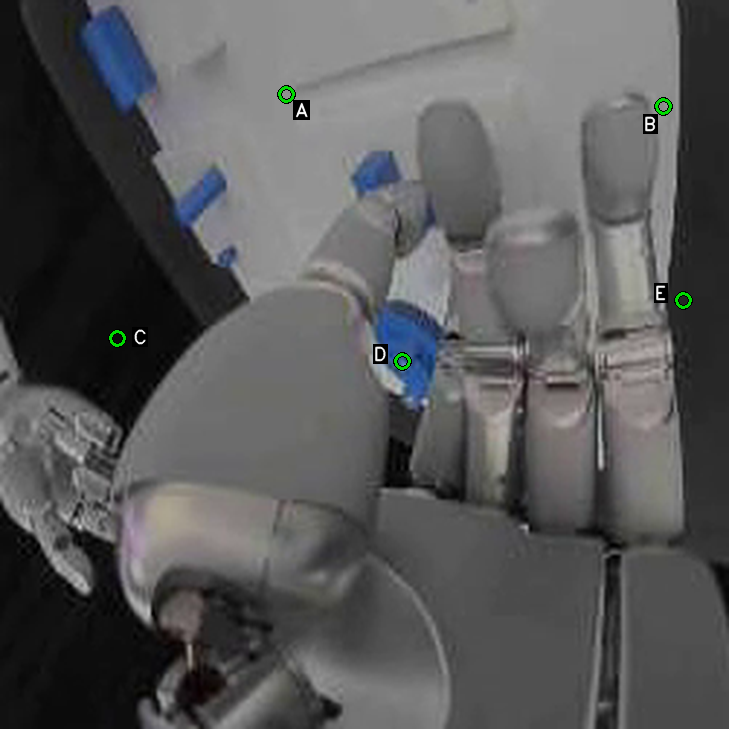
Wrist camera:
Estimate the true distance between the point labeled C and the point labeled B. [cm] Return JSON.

{"answer_cm": 89.1}

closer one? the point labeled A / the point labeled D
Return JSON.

{"answer": "point labeled A"}

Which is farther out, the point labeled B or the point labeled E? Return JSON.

{"answer": "point labeled E"}

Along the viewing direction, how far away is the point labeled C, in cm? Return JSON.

{"answer_cm": 73.8}

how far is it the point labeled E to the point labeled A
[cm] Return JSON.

{"answer_cm": 20.1}

